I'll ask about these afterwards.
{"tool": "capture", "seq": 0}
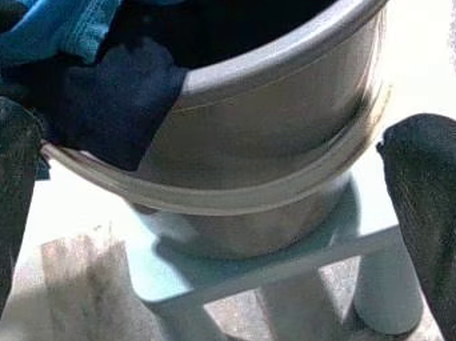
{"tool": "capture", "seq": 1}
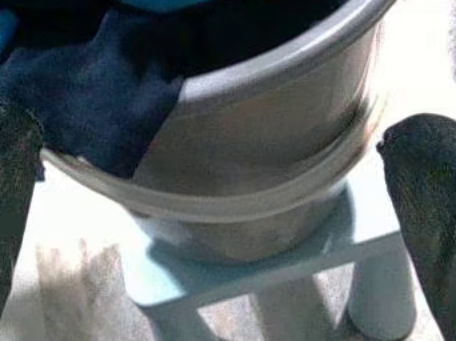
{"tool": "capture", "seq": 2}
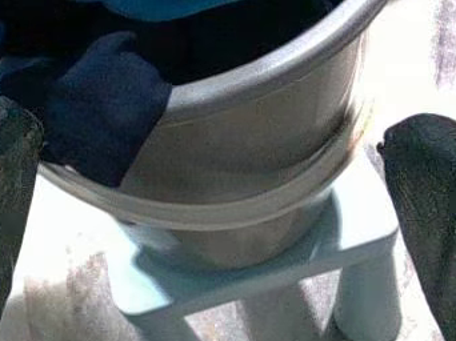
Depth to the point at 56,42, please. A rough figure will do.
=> From the viewpoint of this photo, the point at 56,42 is 0.26 m away.
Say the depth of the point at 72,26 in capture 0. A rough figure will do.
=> The camera sees the point at 72,26 in capture 0 at a depth of 0.25 m.
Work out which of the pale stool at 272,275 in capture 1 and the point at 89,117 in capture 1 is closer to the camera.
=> Weighing the pale stool at 272,275 in capture 1 against the point at 89,117 in capture 1 for camera distance, the nearer is the point at 89,117 in capture 1.
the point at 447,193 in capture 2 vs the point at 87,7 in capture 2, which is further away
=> Of the point at 447,193 in capture 2 and the point at 87,7 in capture 2, the camera is farther from the point at 87,7 in capture 2.
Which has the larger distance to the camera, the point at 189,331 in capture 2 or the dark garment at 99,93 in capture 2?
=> Of the point at 189,331 in capture 2 and the dark garment at 99,93 in capture 2, the camera is farther from the point at 189,331 in capture 2.
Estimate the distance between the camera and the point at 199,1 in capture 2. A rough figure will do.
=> The estimated depth of the point at 199,1 in capture 2 from the camera is 0.26 m.
